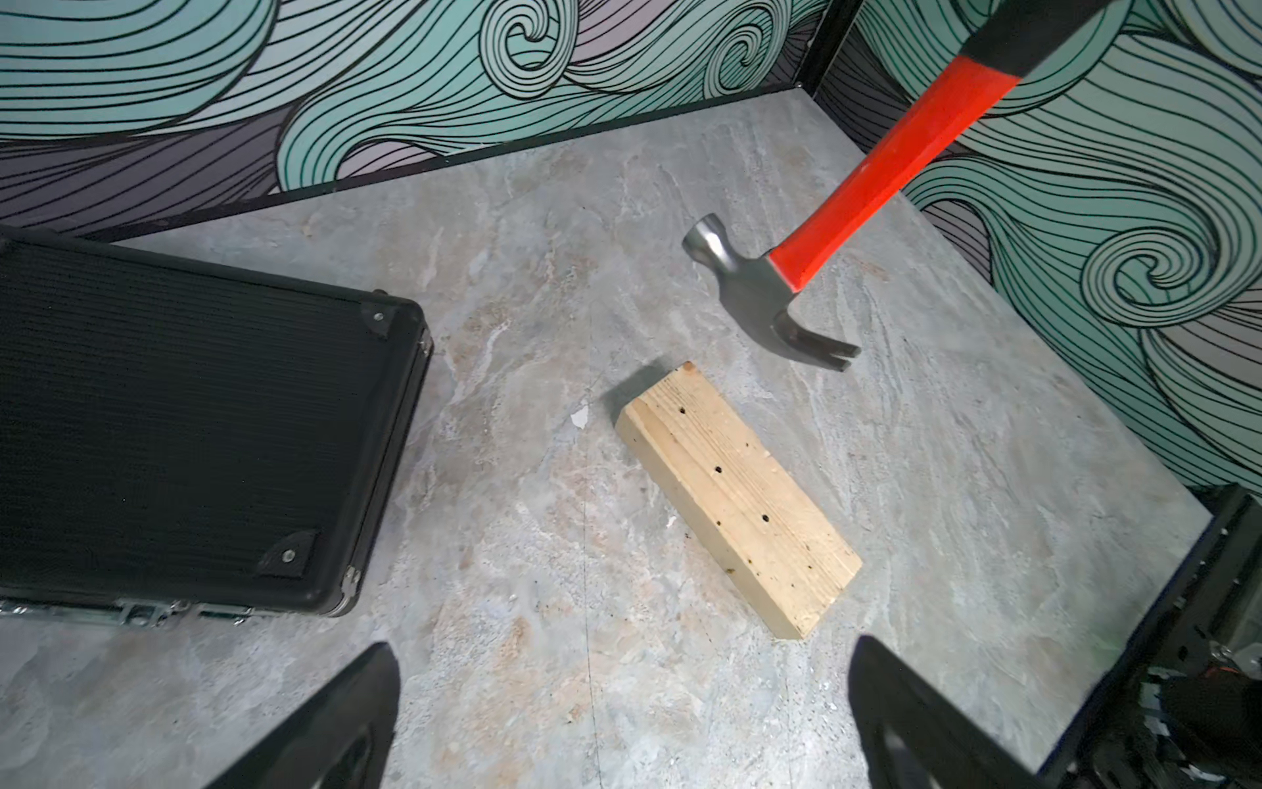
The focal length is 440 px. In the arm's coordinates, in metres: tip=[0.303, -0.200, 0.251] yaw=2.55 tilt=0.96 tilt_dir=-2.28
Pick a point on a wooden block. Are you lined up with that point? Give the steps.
Wooden block: pixel (742, 499)
Where the gripper would land, going straight down: (564, 653)
Error right in the picture ≈ 0.127 m
Error up in the picture ≈ 0.098 m
Picture right, in the arm's axes = (cos(yaw), sin(yaw)) = (cos(2.55), sin(2.55)) = (-0.830, 0.558)
Picture up, in the arm's axes = (-sin(yaw), cos(yaw)) = (-0.558, -0.830)
Move = error right * picture right + error up * picture up = 0.127 * (-0.830, 0.558) + 0.098 * (-0.558, -0.830) = (-0.160, -0.010) m
Target = tip + move = (0.303, -0.200) + (-0.160, -0.010) = (0.143, -0.210) m
Distance to move = sqrt((-0.160)^2 + (-0.010)^2) = 0.160 m
Lined up (within 0.02 m)? 0.160 >= 0.02, so no
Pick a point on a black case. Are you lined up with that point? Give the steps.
Black case: pixel (192, 437)
Where the gripper would land, going straight down: (564, 653)
Error right in the picture ≈ -0.241 m
Error up in the picture ≈ 0.111 m
Picture right, in the arm's axes = (cos(yaw), sin(yaw)) = (cos(2.55), sin(2.55)) = (-0.830, 0.558)
Picture up, in the arm's axes = (-sin(yaw), cos(yaw)) = (-0.558, -0.830)
Move = error right * picture right + error up * picture up = -0.241 * (-0.830, 0.558) + 0.111 * (-0.558, -0.830) = (0.138, -0.227) m
Target = tip + move = (0.303, -0.200) + (0.138, -0.227) = (0.441, -0.427) m
Distance to move = sqrt(0.138^2 + (-0.227)^2) = 0.266 m
Lined up (within 0.02 m)? 0.266 >= 0.02, so no
